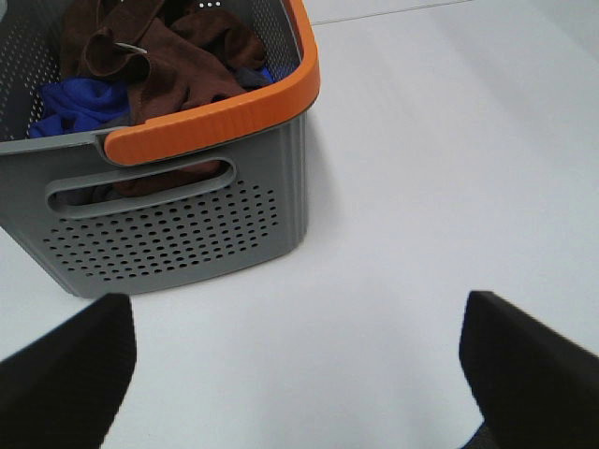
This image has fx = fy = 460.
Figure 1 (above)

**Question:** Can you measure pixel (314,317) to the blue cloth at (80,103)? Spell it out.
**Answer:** Three hundred six millimetres.

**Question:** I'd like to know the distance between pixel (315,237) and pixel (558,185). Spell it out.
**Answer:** Two hundred fifty-four millimetres.

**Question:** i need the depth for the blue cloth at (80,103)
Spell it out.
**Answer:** Four hundred fifty-five millimetres.

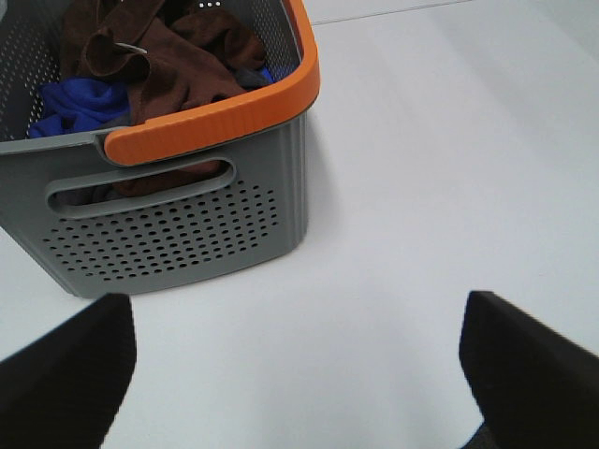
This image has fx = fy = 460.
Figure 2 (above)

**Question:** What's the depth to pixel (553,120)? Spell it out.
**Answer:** Five hundred forty millimetres.

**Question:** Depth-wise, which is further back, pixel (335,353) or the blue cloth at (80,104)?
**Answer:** The blue cloth at (80,104).

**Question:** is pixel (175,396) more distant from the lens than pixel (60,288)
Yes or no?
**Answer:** No.

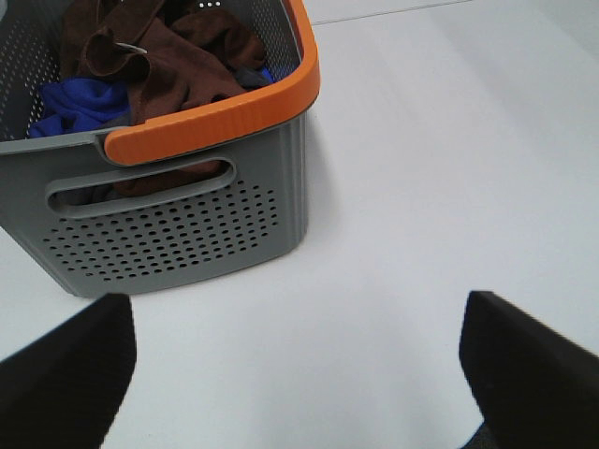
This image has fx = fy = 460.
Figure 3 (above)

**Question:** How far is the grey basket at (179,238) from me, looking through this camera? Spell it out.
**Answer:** Three hundred sixty-one millimetres.

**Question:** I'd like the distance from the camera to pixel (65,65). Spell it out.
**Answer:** Five hundred twenty-four millimetres.

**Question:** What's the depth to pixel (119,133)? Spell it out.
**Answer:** Two hundred sixty-five millimetres.

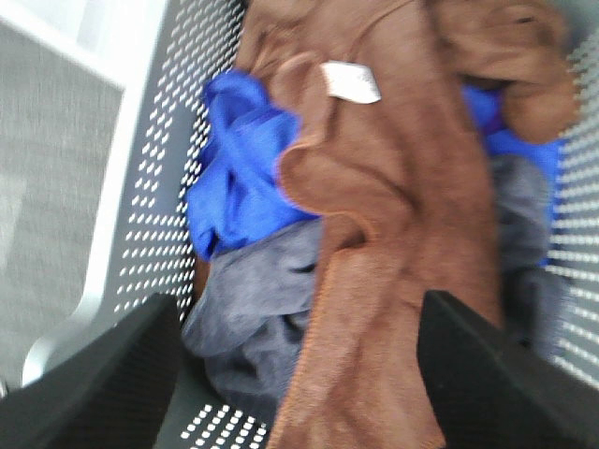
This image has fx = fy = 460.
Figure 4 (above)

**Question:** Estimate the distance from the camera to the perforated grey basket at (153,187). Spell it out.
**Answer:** Two hundred eighty-two millimetres.

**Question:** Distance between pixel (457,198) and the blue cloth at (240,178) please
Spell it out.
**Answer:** One hundred thirty-nine millimetres.

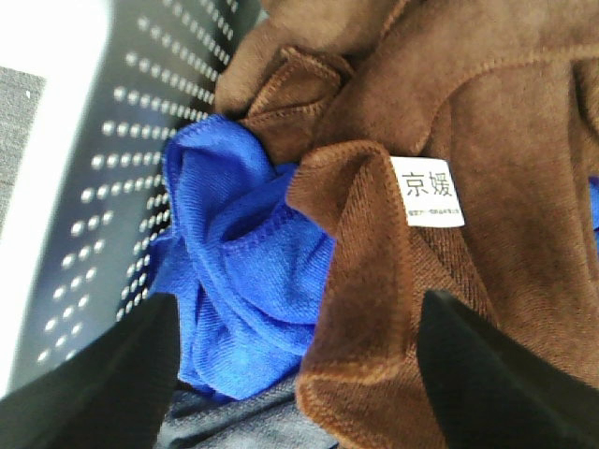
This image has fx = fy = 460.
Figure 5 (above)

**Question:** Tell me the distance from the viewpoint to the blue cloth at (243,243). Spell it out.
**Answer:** One hundred seventy-five millimetres.

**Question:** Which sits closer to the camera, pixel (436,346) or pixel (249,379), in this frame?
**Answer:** Pixel (436,346).

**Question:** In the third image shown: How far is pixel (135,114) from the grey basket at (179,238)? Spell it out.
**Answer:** One hundred thirty-six millimetres.

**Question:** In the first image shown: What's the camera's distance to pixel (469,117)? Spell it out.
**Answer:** Five hundred fifty-one millimetres.

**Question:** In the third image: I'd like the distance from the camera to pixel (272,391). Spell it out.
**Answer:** Three hundred fifty-seven millimetres.

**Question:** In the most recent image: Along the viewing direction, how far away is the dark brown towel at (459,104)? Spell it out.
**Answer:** One hundred eighty-two millimetres.

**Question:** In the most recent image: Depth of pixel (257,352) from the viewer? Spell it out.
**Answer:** One hundred ninety-eight millimetres.

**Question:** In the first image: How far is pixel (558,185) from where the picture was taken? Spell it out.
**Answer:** Four hundred seventy-four millimetres.

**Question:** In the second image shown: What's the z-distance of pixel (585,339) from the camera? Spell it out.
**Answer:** Three hundred sixty-nine millimetres.

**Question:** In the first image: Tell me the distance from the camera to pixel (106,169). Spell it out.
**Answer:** Two hundred eighty-seven millimetres.

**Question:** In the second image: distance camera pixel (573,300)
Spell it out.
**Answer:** Three hundred ninety-one millimetres.

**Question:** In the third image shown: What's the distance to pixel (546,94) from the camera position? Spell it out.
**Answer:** Five hundred sixty-nine millimetres.

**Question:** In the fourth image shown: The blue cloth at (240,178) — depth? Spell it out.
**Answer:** Three hundred eleven millimetres.

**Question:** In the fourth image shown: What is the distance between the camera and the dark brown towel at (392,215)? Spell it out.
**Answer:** Two hundred fifty-seven millimetres.

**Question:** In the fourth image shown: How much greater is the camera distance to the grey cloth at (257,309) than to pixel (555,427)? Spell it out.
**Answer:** Two hundred twenty-six millimetres.

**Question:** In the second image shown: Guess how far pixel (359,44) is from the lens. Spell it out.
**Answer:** Six hundred sixty-eight millimetres.

